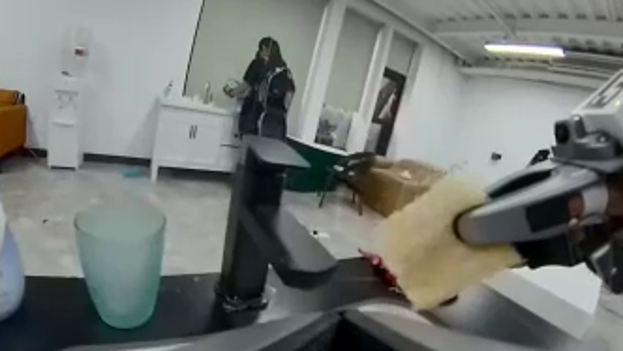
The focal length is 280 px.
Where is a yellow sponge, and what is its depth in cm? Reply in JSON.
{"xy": [423, 248], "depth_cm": 19.9}
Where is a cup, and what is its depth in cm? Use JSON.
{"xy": [122, 239], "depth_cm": 18.6}
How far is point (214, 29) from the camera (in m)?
2.936
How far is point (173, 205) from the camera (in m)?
2.145
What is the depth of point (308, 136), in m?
3.897
